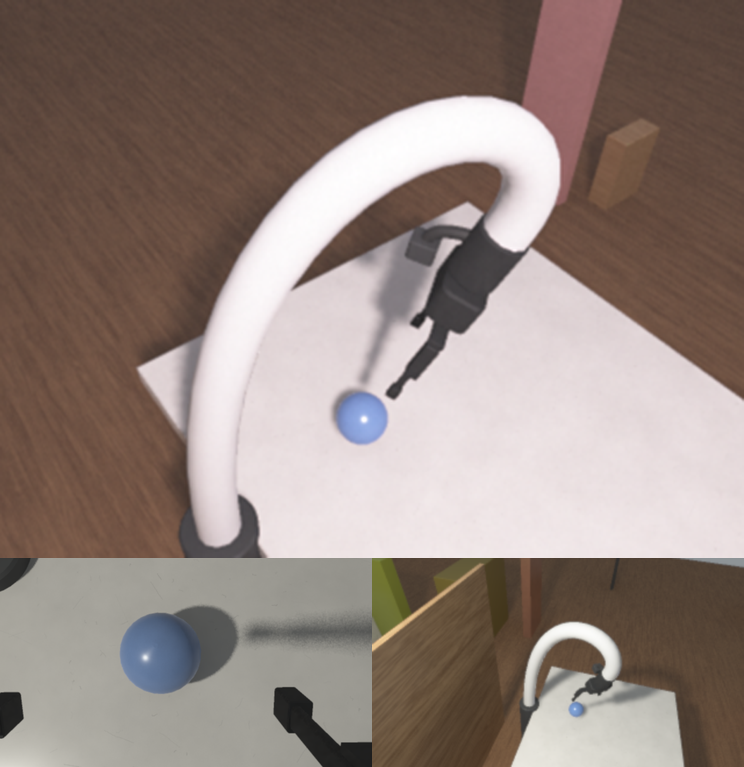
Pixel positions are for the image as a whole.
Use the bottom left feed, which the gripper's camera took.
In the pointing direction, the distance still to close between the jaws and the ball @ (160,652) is 0.100 meters.
